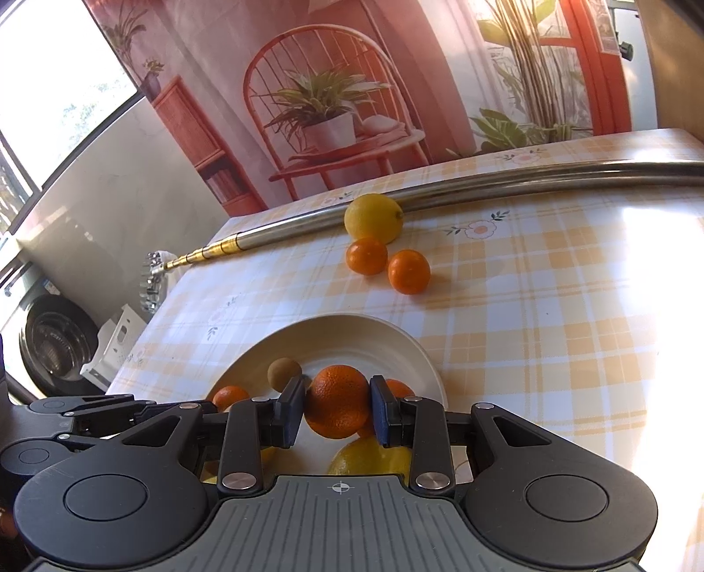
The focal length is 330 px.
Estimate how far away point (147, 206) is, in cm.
118.3
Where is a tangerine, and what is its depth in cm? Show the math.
Location: (365, 257)
Endpoints: (361, 273), (372, 237)
Span in the image = √((372 − 361)² + (273 − 237)²) = 38 px
Physical span ≈ 3.5 cm
Depth = focal length × physical span / span in the image = 330 × 3.5 / 38 = 30.4 cm
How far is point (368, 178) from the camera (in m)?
0.80
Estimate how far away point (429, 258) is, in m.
0.29
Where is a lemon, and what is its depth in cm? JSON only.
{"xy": [372, 215], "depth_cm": 30.9}
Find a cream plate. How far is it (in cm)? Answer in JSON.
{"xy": [370, 344], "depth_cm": 23.5}
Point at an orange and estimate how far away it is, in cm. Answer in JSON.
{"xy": [335, 408], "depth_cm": 12.5}
